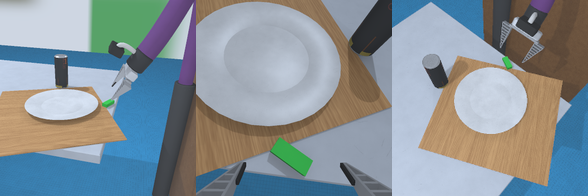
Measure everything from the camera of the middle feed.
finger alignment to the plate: left: 1.7 inches, then up: 3.9 inches
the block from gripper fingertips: 1.5 inches
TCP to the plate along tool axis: 4.4 inches
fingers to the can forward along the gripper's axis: 4.2 inches
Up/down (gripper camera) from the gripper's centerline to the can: up
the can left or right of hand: right
